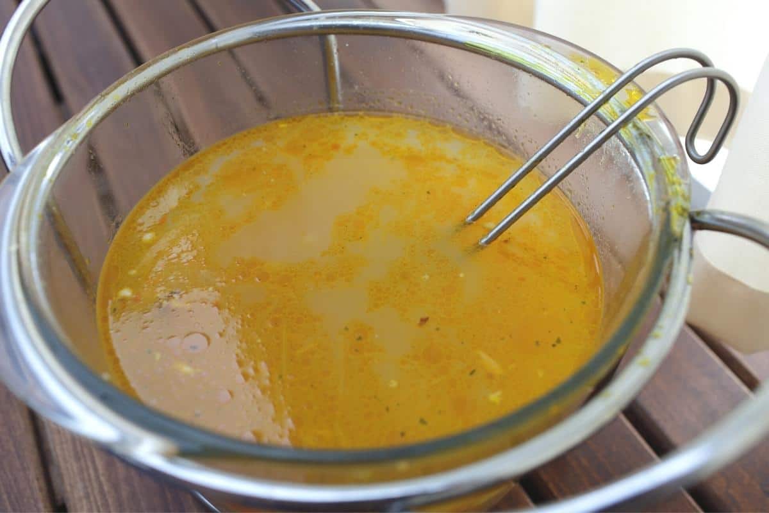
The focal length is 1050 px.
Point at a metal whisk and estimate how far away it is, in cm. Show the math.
Position in the image: (618, 127)
Opposite edges: (465, 219), (723, 72)
Size in pixels = √((723 − 465)² + (219 − 72)²) = 297 px
Actual size ≈ 10.7 cm
Depth = focal length × actual size / size in pixels = 1050 × 10.7 / 297 = 37.8 cm
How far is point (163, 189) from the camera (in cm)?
47.1
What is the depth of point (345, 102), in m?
0.512
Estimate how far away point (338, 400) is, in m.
0.392
